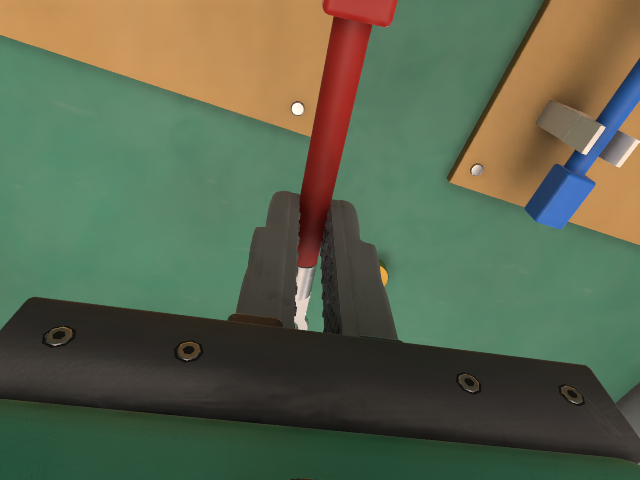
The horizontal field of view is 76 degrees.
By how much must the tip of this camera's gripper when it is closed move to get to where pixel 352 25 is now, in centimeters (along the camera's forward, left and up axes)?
(-4.5, -1.3, 5.3)

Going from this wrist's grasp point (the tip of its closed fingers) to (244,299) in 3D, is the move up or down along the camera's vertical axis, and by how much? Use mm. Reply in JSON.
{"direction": "down", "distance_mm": 24}

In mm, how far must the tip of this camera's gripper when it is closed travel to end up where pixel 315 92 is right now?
119

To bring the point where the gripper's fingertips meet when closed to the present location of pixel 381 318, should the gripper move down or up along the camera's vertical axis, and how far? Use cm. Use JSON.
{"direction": "down", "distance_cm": 2.9}

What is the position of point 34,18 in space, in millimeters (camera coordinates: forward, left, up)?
(226, 157, 122)

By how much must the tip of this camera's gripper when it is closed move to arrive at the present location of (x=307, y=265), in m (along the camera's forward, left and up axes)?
(0.001, 0.001, -0.019)

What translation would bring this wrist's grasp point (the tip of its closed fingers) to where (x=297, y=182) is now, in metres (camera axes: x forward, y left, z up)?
(0.128, 0.012, 0.032)

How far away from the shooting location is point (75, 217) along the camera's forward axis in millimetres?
303

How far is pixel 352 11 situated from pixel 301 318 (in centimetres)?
12.8

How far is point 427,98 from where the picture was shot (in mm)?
263

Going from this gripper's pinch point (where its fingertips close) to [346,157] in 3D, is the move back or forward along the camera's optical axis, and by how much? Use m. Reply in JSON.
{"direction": "forward", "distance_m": 0.119}

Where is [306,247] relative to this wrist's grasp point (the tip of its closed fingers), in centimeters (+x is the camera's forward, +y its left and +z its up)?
(-0.4, 0.2, -1.2)

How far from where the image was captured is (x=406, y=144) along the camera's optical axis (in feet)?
0.92

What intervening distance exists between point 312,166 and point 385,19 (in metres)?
0.05

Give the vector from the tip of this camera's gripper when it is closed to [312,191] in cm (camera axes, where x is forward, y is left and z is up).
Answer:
(-1.7, -0.1, 0.8)

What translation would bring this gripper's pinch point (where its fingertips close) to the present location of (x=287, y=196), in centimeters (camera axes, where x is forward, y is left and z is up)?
(-1.2, 0.8, 0.7)

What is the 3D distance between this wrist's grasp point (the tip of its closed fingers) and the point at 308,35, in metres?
0.13

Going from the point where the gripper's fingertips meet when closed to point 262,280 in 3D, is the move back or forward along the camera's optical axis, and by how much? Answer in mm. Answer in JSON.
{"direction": "back", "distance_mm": 56}

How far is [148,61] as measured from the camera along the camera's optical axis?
0.24m
